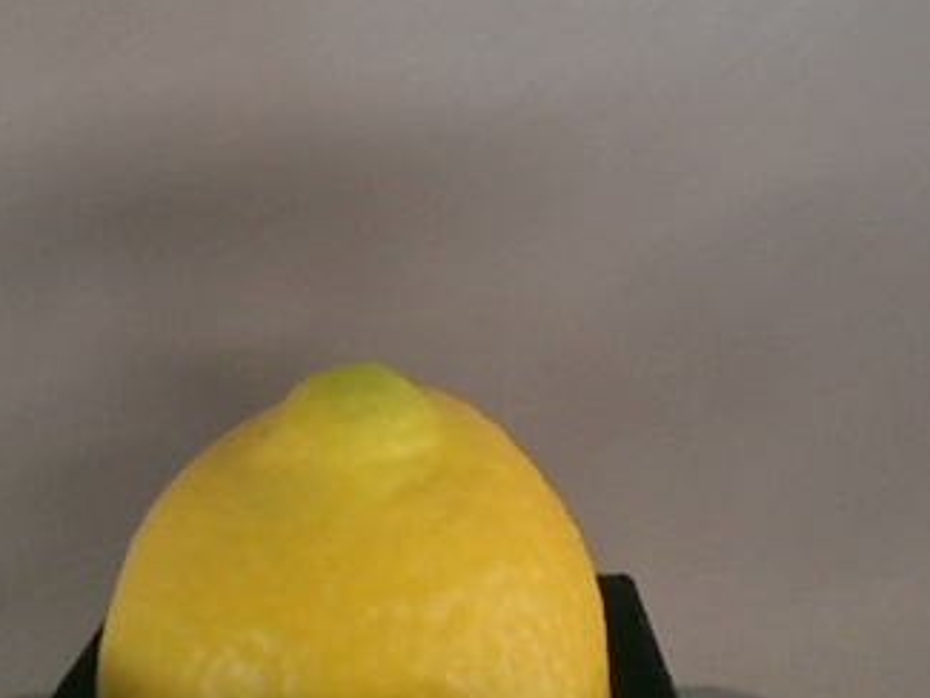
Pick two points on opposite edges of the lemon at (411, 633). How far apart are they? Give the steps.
Real size ≈ 5.7 cm
Opposite edges: (104, 633), (602, 633)
Size in pixels = 602 - 104 = 498 px
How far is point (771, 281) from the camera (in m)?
0.24
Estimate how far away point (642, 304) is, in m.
0.24
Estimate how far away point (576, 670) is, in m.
0.12
